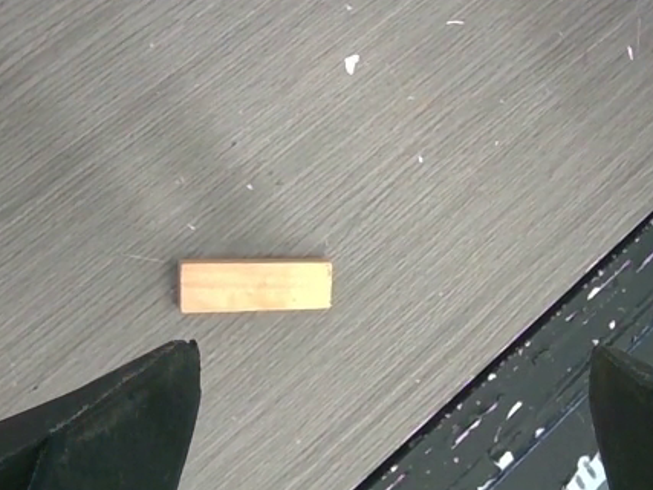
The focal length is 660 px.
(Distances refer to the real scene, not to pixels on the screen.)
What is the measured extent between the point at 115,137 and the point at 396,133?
0.14m

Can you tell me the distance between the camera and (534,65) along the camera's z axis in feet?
1.24

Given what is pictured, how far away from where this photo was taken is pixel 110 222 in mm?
323

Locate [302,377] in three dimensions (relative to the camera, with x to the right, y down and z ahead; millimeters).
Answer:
(-12, 72, 360)

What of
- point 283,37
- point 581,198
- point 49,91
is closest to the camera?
point 49,91

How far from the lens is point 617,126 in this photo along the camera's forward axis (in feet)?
1.32

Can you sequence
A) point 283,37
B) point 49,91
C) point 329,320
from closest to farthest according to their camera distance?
point 49,91, point 283,37, point 329,320

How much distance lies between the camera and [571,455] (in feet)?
1.38

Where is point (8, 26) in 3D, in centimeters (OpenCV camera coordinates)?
(-13.4, -9.2, 30.2)

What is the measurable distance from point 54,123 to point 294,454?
205 millimetres

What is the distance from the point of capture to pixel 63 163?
31.4 cm

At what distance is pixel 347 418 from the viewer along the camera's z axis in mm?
371

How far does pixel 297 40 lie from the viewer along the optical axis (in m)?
0.34

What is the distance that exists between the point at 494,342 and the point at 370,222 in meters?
0.11

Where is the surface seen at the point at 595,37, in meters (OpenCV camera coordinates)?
(0.164, -0.126, 0.389)

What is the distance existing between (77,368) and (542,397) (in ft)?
0.89

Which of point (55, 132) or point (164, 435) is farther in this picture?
point (55, 132)

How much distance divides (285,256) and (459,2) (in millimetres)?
168

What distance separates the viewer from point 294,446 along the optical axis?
0.36 m

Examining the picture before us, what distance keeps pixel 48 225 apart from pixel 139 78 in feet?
0.26

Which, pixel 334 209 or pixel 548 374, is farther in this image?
pixel 548 374

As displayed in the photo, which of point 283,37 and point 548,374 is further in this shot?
point 548,374

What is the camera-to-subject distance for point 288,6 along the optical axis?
0.33 meters
